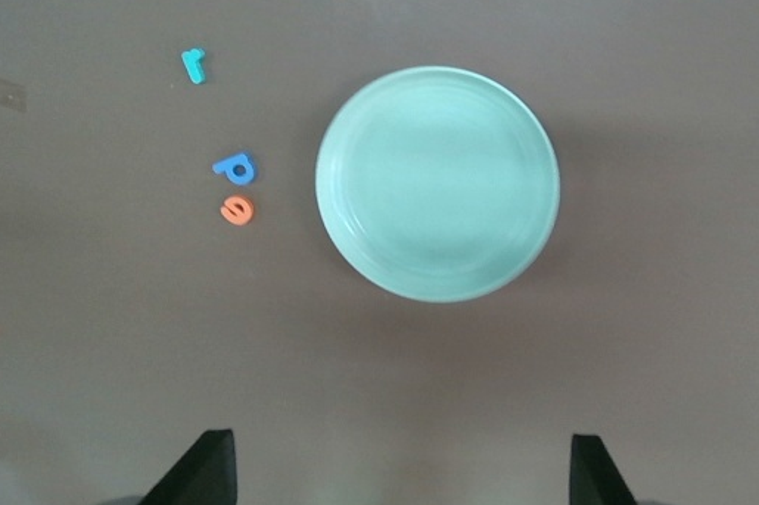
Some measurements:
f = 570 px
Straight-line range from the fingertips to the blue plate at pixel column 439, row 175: 342 mm.
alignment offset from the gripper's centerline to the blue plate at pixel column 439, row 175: Right by 9 mm / up by 77 mm.
